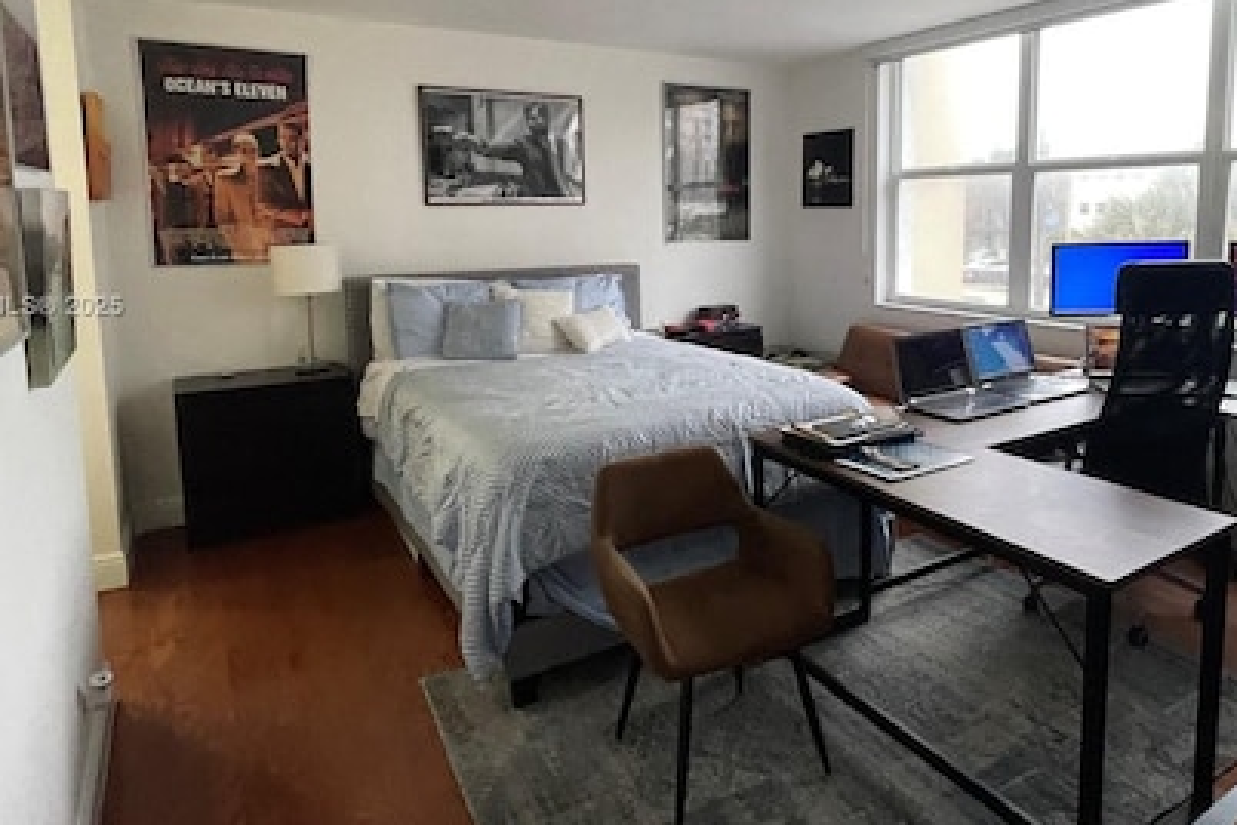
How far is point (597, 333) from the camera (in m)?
4.12
